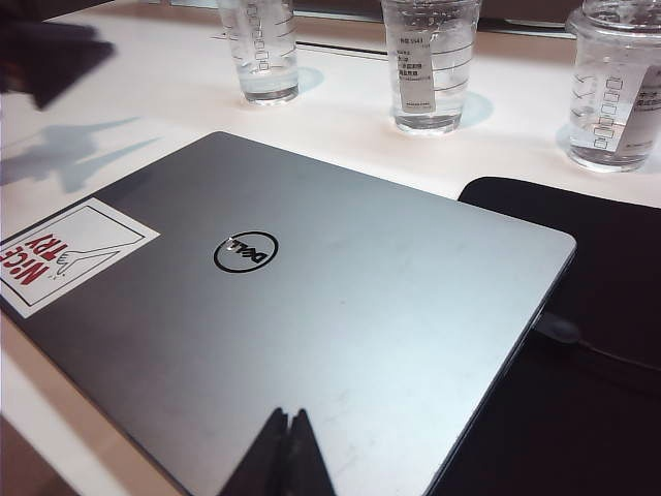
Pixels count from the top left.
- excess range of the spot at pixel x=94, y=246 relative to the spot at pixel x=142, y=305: 49 mm.
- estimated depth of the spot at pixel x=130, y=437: 197 mm.
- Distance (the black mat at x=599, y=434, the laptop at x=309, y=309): 139 mm.
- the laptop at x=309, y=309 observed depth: 242 mm.
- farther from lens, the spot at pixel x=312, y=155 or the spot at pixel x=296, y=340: The spot at pixel x=312, y=155.
